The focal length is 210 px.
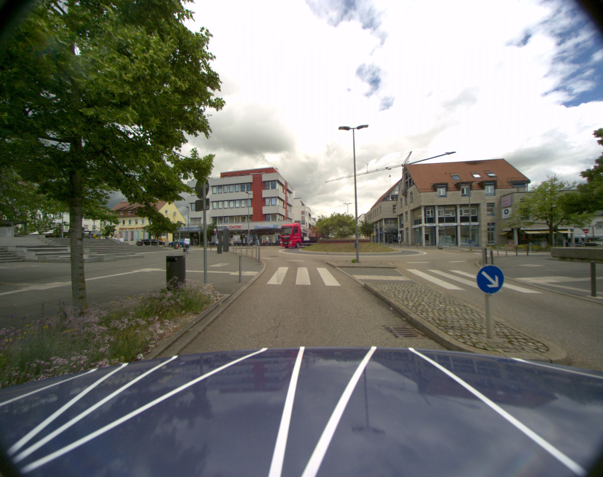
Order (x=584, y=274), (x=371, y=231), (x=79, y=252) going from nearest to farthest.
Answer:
(x=584, y=274) → (x=79, y=252) → (x=371, y=231)

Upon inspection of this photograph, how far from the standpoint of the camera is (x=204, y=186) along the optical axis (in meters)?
5.15

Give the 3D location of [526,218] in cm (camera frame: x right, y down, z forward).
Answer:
(3196, -313, 3026)

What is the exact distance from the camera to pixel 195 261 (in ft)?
49.4

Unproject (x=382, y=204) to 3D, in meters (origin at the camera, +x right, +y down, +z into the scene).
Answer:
(20.42, -9.25, 54.44)

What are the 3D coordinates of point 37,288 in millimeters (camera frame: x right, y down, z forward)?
(-8421, 1511, 6733)

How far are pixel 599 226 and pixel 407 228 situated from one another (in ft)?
99.4

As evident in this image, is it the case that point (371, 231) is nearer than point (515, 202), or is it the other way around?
point (515, 202)

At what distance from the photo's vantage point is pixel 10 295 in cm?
601

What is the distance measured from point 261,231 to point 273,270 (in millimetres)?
33533

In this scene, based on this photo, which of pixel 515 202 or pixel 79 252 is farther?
pixel 515 202

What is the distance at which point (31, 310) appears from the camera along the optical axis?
15.8 feet

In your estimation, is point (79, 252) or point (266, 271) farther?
point (79, 252)

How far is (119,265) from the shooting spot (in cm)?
1243

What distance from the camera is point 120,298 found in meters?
5.85

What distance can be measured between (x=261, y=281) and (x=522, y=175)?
2025 inches

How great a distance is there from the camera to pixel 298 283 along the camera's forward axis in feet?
26.8

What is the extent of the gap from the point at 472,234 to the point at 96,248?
50.3 metres

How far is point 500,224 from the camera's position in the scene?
106ft

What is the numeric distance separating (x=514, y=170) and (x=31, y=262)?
204 ft

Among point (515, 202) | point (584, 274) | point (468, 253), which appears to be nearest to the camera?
point (584, 274)

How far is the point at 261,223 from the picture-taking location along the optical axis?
143 ft

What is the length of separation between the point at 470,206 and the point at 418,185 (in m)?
9.04
